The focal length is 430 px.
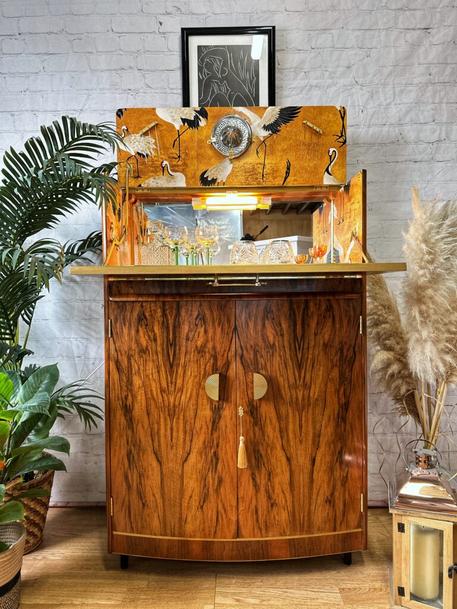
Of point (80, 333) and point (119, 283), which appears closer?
point (119, 283)

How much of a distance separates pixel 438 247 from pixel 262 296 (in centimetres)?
65

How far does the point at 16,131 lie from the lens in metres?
2.14

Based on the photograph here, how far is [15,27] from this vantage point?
6.92 feet

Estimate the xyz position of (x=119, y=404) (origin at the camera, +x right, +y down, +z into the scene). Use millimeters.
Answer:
(-390, 360, 1532)

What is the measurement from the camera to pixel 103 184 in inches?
61.1

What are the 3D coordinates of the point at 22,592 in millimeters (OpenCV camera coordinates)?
(-736, 1030, 1523)

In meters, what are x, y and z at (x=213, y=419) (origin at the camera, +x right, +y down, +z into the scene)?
(-0.05, 0.41, 1.51)

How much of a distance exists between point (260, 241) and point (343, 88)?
91 centimetres

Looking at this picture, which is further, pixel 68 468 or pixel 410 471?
pixel 68 468

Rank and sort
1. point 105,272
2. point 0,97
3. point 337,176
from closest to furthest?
point 105,272
point 337,176
point 0,97

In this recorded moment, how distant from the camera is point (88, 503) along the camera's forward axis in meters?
2.18

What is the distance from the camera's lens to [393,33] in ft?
6.81

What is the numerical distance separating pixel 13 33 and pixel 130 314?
1.66m

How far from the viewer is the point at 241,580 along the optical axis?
5.20 ft

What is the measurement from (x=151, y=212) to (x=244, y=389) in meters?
0.92

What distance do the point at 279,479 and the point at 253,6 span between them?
84.4 inches

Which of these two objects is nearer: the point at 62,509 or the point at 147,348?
the point at 147,348

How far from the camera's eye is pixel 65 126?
1627mm

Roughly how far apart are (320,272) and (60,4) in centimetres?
190

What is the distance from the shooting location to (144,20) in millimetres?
2086

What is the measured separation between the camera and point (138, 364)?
1.52 meters

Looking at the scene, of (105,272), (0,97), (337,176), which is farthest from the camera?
(0,97)
